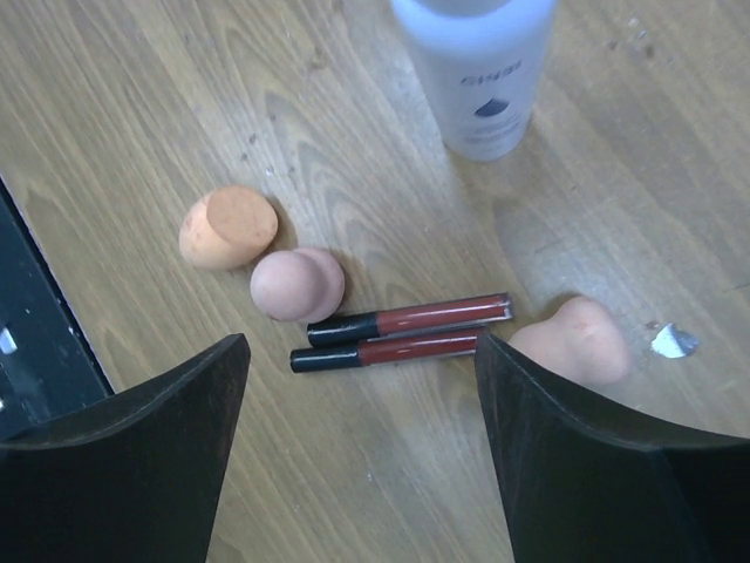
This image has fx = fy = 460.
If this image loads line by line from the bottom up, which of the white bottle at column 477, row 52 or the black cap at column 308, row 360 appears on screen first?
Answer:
the black cap
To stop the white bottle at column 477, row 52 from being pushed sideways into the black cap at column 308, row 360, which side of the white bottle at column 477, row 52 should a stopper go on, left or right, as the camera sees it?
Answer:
left
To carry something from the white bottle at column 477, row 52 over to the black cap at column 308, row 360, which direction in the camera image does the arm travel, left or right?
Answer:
left
